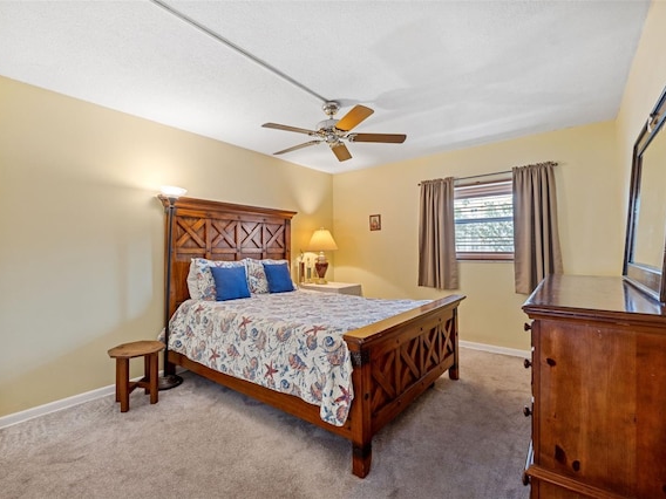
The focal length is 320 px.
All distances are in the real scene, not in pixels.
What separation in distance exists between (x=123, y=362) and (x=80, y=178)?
169cm

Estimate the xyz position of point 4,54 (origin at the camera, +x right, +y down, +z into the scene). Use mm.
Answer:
(-2327, -1380, 2269)

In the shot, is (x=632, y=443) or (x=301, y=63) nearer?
(x=632, y=443)

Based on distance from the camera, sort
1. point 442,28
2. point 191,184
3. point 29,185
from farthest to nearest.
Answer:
point 191,184 > point 29,185 > point 442,28

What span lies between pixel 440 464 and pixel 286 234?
3.51 m

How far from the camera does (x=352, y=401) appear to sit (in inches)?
76.2

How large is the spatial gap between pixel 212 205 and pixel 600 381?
12.4 feet

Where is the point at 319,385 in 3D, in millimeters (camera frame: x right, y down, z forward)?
(-87, 869, 2061)

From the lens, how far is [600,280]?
2241 millimetres

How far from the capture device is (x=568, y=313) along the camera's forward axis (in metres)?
1.15

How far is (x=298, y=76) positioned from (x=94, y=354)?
3.05 meters

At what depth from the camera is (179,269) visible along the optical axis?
11.7ft

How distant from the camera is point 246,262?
13.1 feet

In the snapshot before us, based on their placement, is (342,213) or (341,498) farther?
(342,213)

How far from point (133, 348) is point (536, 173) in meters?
4.61

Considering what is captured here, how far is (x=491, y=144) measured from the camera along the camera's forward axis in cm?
420

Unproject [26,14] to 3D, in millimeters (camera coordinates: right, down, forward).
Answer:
(-1820, -1394, 1905)

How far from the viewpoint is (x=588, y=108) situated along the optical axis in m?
3.20

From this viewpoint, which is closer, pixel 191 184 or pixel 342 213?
pixel 191 184

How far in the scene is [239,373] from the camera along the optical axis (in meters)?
2.61

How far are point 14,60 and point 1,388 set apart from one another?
8.12 feet

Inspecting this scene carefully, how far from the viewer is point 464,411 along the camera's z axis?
2615 millimetres

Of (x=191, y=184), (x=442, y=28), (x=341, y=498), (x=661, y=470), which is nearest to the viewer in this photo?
(x=661, y=470)
